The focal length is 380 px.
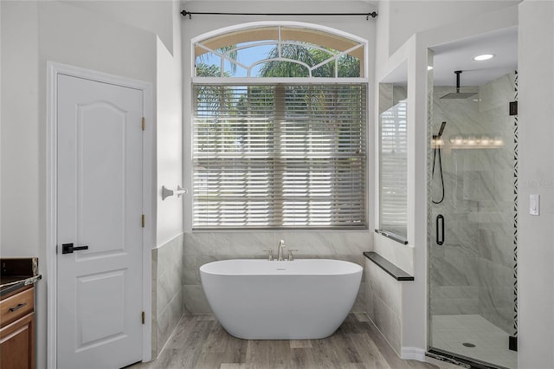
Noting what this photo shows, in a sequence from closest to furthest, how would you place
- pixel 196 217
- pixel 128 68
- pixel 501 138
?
pixel 128 68 < pixel 501 138 < pixel 196 217

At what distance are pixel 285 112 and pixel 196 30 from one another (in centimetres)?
121

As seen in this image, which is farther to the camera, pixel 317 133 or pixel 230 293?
pixel 317 133

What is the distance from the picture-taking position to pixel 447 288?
3.31 meters

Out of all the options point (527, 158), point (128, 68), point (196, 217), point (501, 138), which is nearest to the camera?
point (527, 158)

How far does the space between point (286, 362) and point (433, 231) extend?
151 cm

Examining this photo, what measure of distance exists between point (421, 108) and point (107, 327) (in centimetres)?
272

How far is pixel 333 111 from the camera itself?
3.90m

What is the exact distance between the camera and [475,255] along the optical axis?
3500mm

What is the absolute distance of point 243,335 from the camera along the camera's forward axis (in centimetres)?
315

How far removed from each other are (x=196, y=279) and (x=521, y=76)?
3153 millimetres

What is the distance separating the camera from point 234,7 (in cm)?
382

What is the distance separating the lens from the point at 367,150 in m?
3.87

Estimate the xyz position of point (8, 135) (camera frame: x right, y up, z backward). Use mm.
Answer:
(-1615, 294, -2277)

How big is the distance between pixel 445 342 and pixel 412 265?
0.64m

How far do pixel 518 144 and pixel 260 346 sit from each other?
91.3 inches

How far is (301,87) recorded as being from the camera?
390 cm

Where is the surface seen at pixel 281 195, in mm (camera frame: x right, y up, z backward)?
(49, -111, -3895)

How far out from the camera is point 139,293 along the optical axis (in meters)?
2.78

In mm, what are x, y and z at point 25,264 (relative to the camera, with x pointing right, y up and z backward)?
(-1524, -485, -2297)

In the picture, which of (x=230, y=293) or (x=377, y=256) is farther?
(x=377, y=256)

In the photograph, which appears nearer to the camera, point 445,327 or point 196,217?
point 445,327

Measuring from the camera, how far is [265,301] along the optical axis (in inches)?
118
